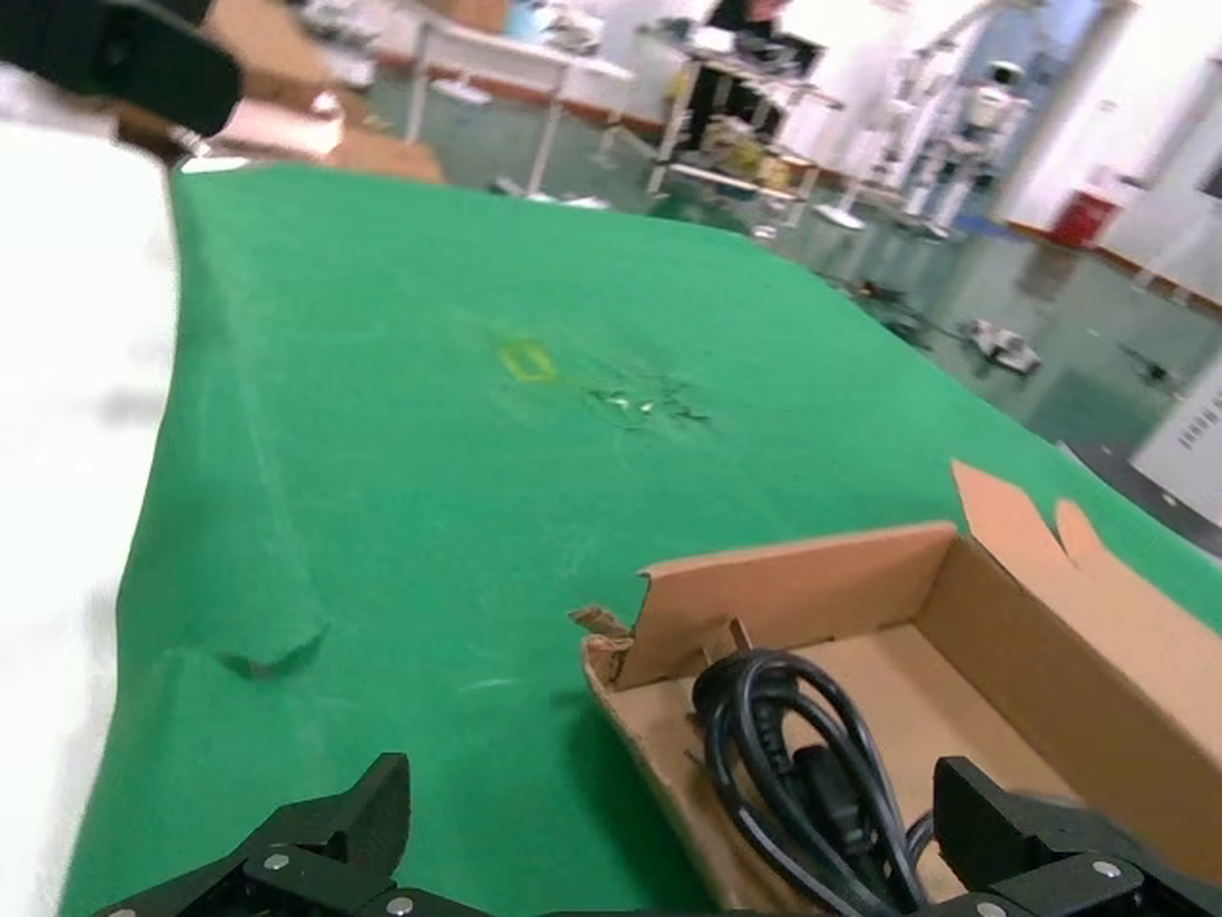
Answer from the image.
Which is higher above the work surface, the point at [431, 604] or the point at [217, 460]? point at [217, 460]
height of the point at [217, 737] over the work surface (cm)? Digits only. 1.5
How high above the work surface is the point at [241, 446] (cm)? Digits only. 3.0
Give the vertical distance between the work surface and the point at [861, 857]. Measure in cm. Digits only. 3.4
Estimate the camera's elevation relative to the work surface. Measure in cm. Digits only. 21.6
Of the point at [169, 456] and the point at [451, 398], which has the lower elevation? point at [451, 398]
